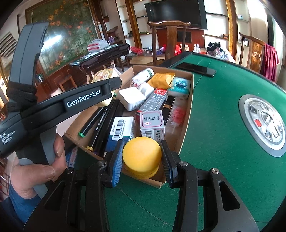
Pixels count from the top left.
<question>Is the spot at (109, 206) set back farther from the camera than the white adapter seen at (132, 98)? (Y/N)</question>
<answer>N</answer>
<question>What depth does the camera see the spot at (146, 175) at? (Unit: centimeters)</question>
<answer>9.8 cm</answer>
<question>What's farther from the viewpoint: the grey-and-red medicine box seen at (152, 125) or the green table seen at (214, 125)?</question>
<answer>The green table</answer>
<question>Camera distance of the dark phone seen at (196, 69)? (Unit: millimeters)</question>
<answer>363 mm</answer>
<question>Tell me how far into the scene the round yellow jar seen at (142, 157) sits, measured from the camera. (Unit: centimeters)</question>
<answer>9.8 cm</answer>
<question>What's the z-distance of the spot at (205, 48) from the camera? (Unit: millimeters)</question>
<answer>1482 mm</answer>
